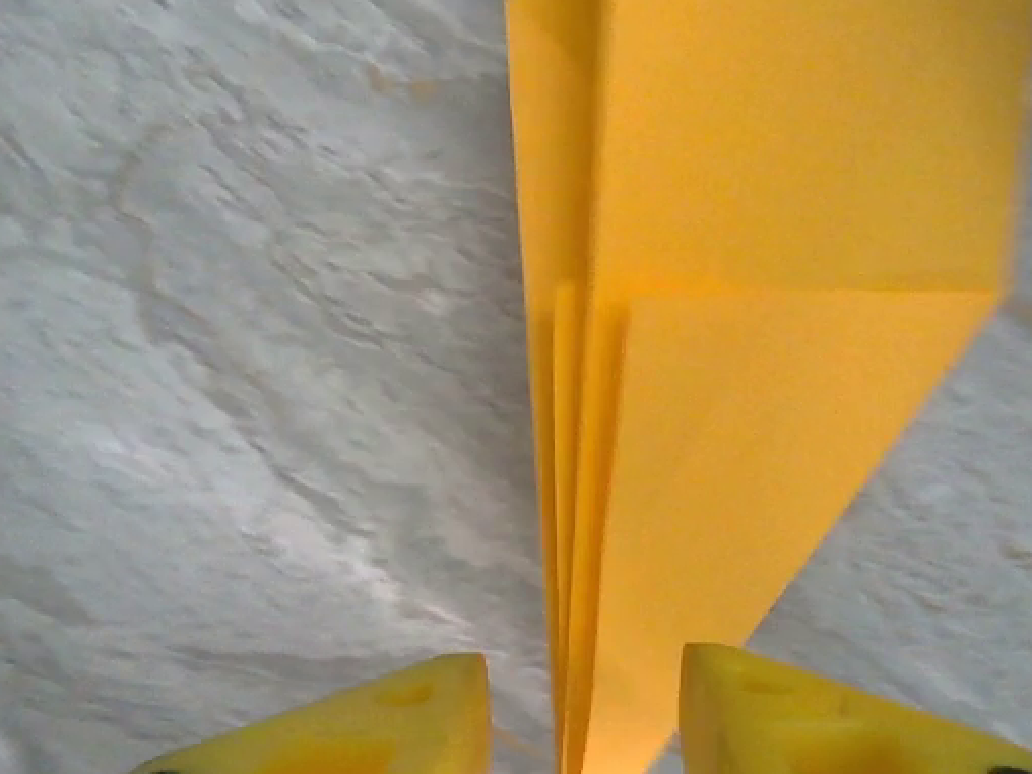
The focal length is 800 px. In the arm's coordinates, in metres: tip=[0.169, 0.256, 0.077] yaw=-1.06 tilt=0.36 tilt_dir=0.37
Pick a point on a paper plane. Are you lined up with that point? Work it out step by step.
Paper plane: at (779, 206)
Spot straight below the gripper: (570, 569)
Gap right in the image: about 0.041 m
Gap up in the image: about 0.064 m
Image right, in the arm's axes = (cos(yaw), sin(yaw)) = (cos(-1.06), sin(-1.06)) = (0.489, -0.872)
Image up, in the arm's axes = (-sin(yaw), cos(yaw)) = (0.872, 0.489)
Move = gap right * image right + gap up * image up = 0.041 * (0.489, -0.872) + 0.064 * (0.872, 0.489) = (0.076, -0.004) m
Target = tip + move = (0.169, 0.256) + (0.076, -0.004) = (0.245, 0.252) m
Length of the move = sqrt(0.076^2 + (-0.004)^2) = 0.076 m
Lined up (within 0.02 m)? 0.076 >= 0.02, so no
